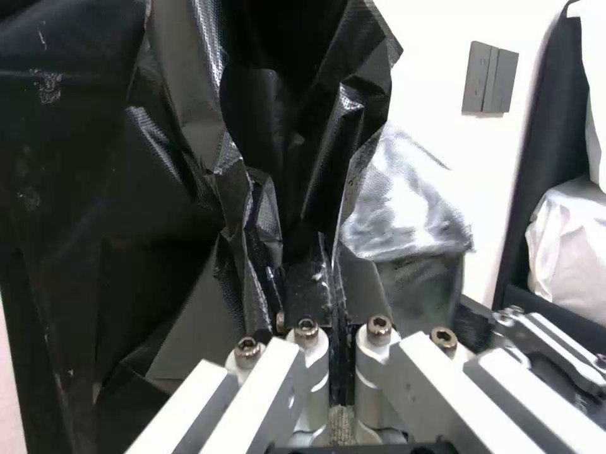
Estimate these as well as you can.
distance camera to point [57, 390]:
26.0 cm
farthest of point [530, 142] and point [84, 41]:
point [530, 142]
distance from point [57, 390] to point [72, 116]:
17.6 cm
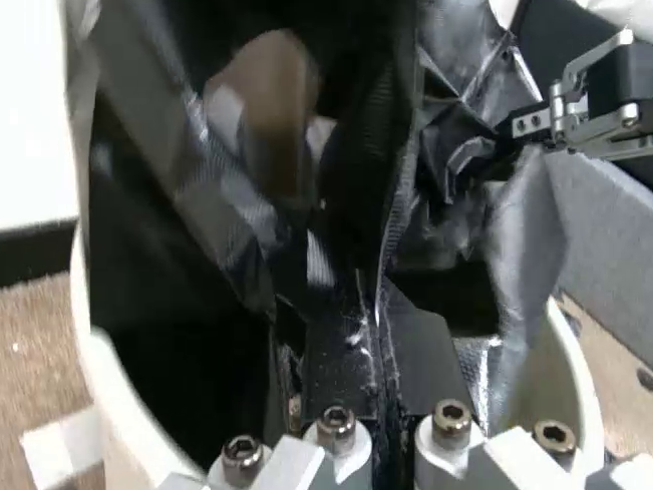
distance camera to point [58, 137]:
49.8 cm
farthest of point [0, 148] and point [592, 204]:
point [592, 204]
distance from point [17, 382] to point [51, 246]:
12.3 cm
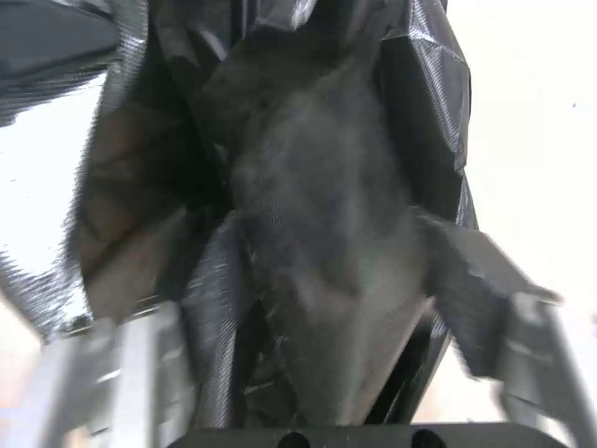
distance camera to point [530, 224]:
28.0 cm
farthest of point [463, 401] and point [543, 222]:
point [463, 401]
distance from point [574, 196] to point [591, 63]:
8.5 cm
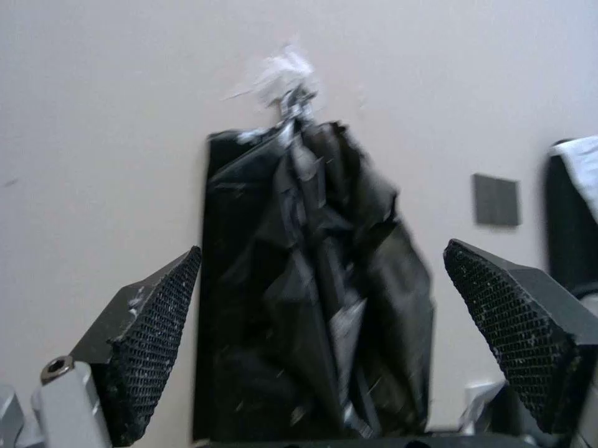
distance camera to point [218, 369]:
41.4 cm
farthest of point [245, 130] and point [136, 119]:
point [245, 130]
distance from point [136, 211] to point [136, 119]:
9.6 cm
